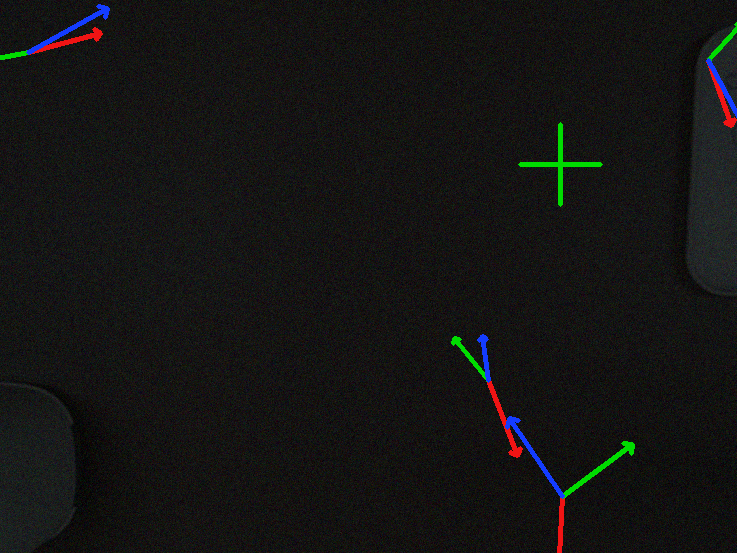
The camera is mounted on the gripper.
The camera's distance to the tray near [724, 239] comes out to 63.4 centimetres.
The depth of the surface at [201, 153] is 62.9 centimetres.
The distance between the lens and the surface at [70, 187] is 62.5 centimetres.
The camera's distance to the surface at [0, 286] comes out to 62.2 centimetres.
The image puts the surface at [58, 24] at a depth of 62.9 centimetres.
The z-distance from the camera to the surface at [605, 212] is 63.7 centimetres.
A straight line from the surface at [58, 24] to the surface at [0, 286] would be 22.3 centimetres long.
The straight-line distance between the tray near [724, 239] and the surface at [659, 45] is 17.1 centimetres.
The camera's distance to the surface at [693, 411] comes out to 63.4 centimetres.
